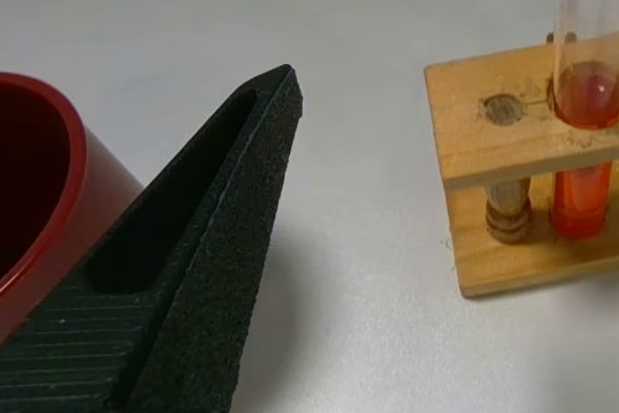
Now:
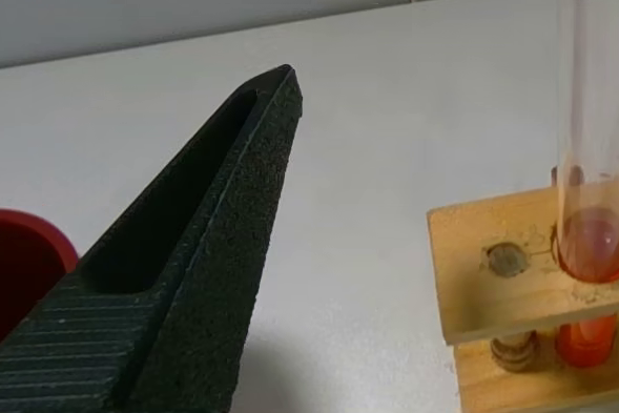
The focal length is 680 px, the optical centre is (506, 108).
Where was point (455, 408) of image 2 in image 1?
[452, 281]
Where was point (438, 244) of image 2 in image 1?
[435, 96]
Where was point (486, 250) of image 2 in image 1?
[482, 101]
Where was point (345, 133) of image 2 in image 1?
[338, 32]
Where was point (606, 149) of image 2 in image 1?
out of view
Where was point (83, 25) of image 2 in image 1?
out of view
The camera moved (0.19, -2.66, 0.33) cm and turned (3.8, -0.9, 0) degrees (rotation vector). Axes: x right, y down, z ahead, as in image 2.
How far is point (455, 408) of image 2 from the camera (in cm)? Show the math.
In image 1: (452, 281)
Lens distortion: small
With the camera's turn undone = (452, 281) rotated by (-3.8, 0.9, 0) degrees = (462, 330)
Shift in y = 330 − 408 = -78 px
Pixels from centre = 330 − 108 = 222 px
Depth = (focal length × move down − pixels from centre × move ahead) ÷ shift = (680 × (-2.66) − 222 × 0.33) ÷ (-78) = (-1808.8 − 73.26) ÷ (-78) = -1882.06 ÷ (-78) = 24.1 cm
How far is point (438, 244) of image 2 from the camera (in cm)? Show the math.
In image 1: (435, 96)
Lens distortion: small
With the camera's turn undone = (435, 96) rotated by (-3.8, 0.9, 0) degrees = (446, 141)
Shift in y = 141 − 244 = -103 px
Pixels from centre = 141 − 108 = 33 px
Depth = (focal length × move down − pixels from centre × move ahead) ÷ shift = (680 × (-2.66) − 33 × 0.33) ÷ (-103) = (-1808.8 − 10.89) ÷ (-103) = -1819.69 ÷ (-103) = 17.7 cm
